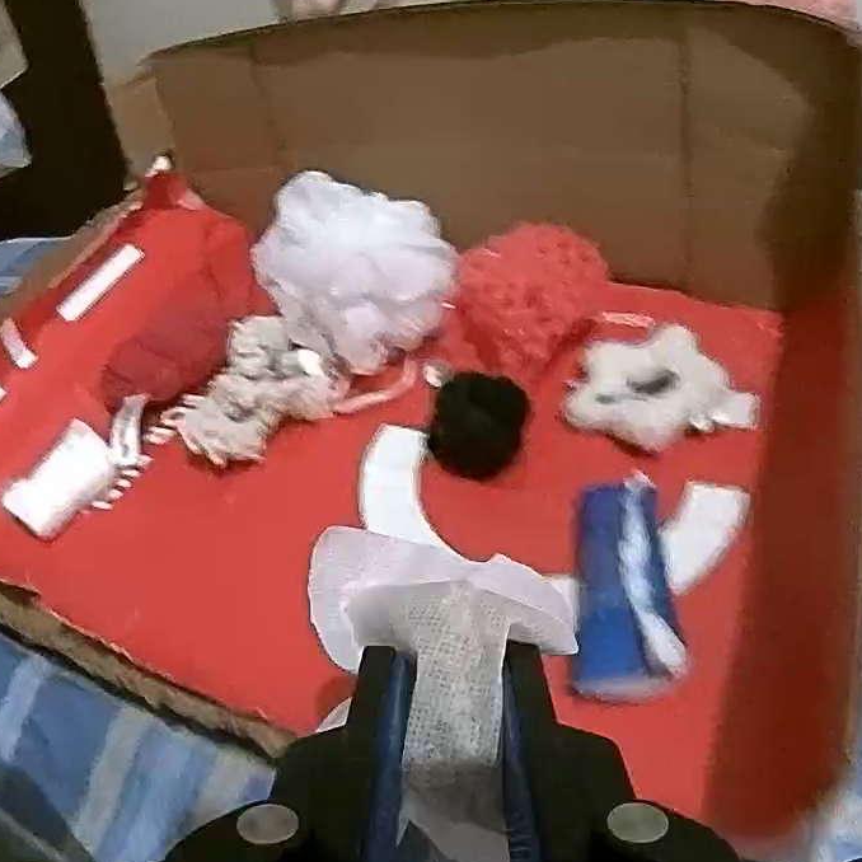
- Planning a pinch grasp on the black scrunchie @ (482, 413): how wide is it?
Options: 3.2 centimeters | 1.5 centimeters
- 3.2 centimeters
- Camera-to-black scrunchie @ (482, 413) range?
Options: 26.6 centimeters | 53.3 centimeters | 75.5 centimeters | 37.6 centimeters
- 26.6 centimeters
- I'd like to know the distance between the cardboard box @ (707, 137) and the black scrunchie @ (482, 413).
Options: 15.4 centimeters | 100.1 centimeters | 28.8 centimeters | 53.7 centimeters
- 15.4 centimeters
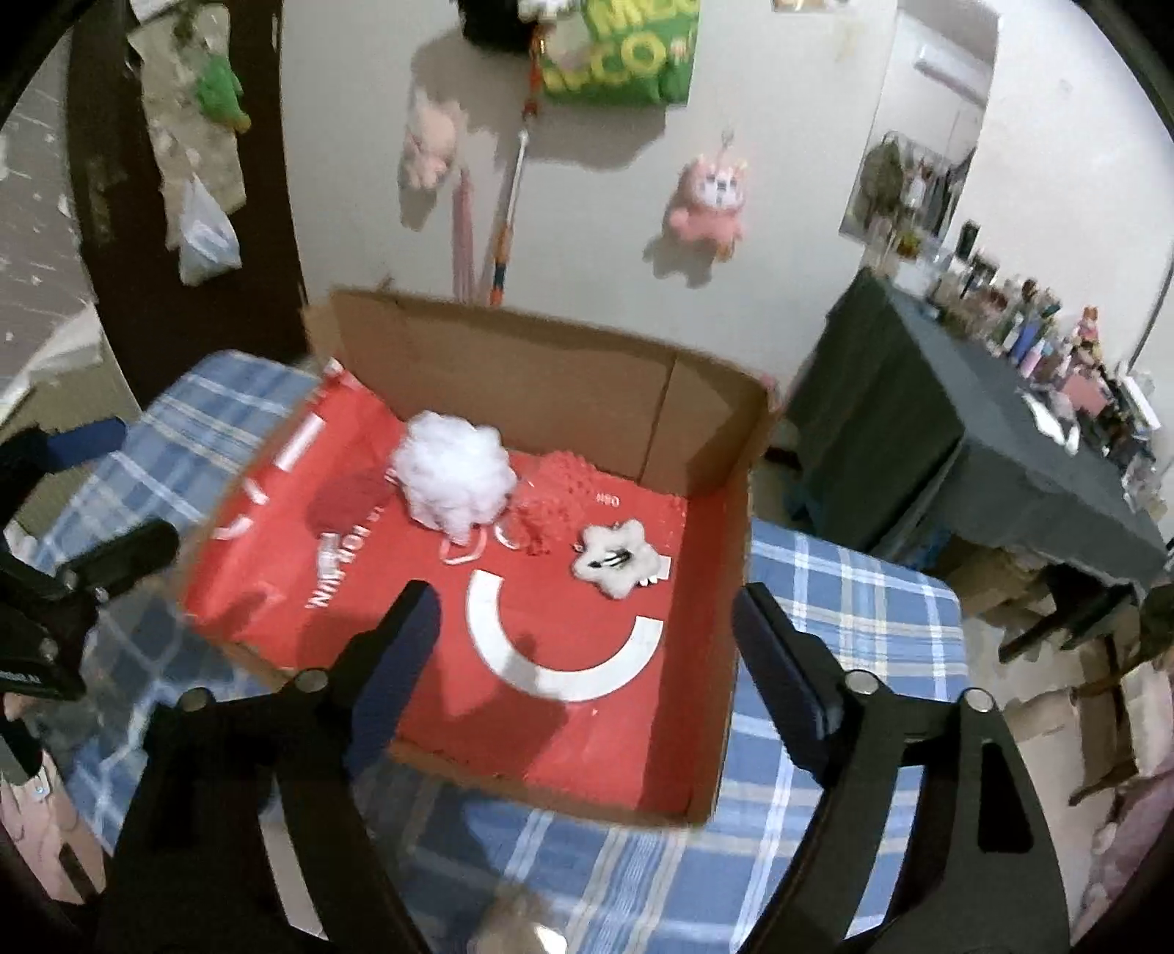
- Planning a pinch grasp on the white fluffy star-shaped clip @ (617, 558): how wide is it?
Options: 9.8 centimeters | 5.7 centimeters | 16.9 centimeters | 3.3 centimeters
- 5.7 centimeters
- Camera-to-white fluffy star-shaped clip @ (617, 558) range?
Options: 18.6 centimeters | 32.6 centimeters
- 32.6 centimeters
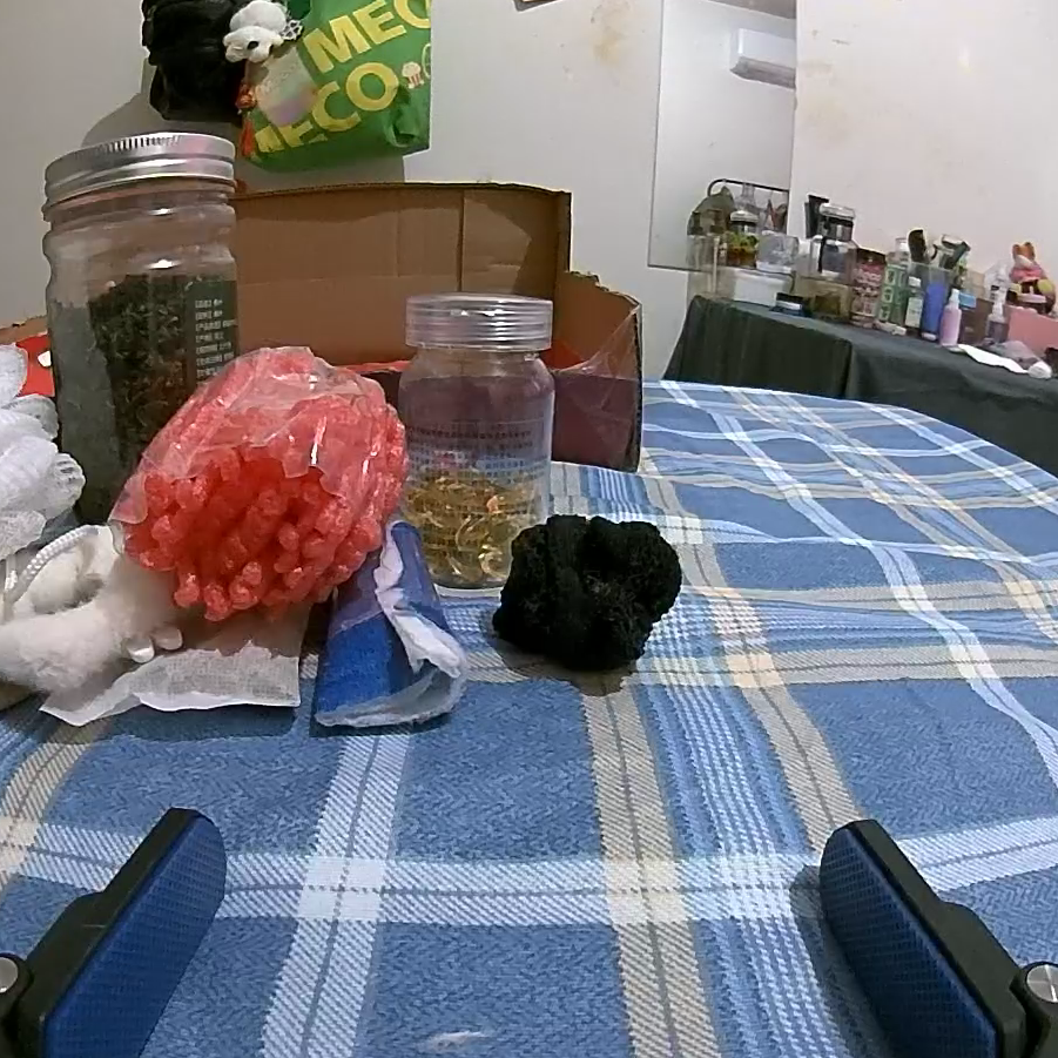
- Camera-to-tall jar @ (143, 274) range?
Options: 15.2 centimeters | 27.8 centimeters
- 15.2 centimeters
